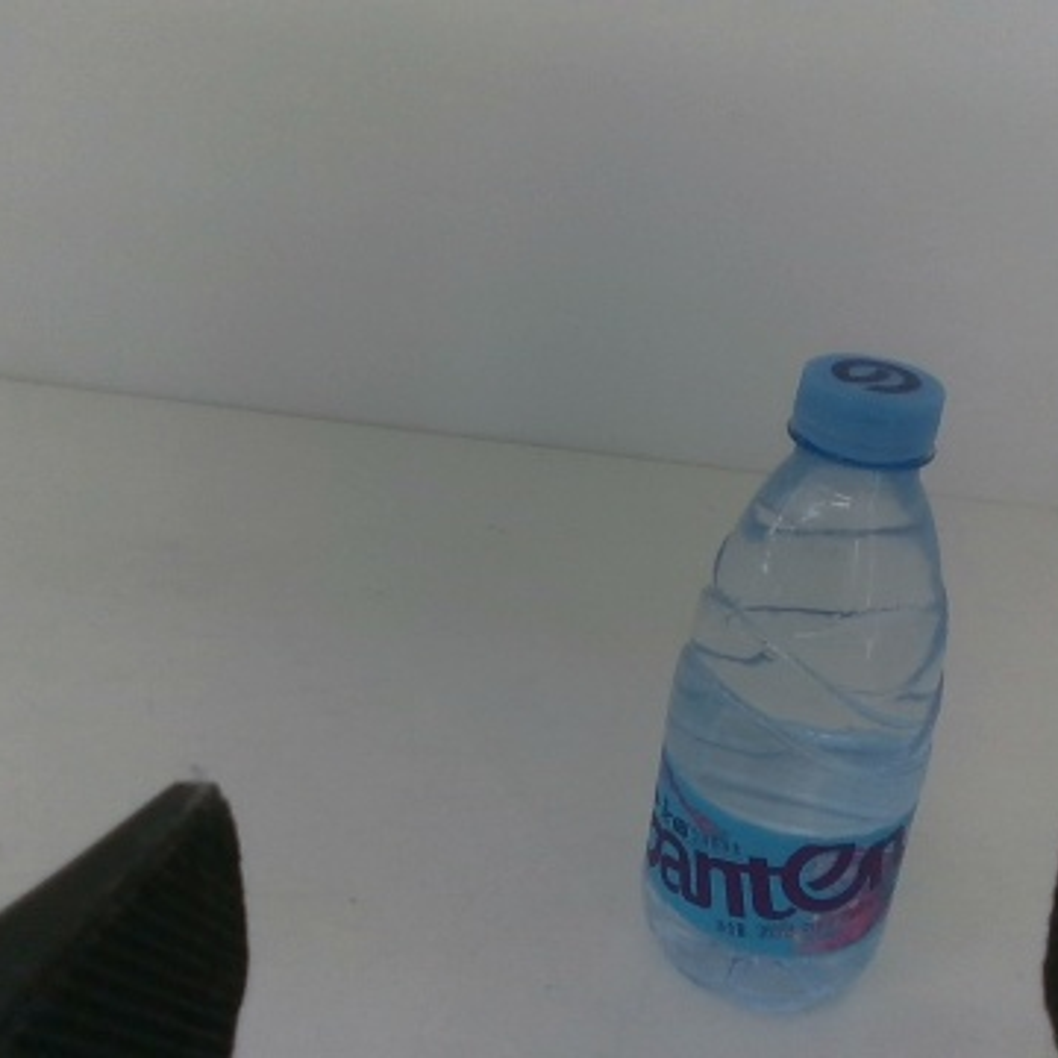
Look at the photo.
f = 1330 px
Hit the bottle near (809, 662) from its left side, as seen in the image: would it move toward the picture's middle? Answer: no
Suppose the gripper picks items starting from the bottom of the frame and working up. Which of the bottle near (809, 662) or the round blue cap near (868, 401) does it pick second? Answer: the round blue cap
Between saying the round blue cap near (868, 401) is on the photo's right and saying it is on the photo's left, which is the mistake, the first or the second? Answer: the second
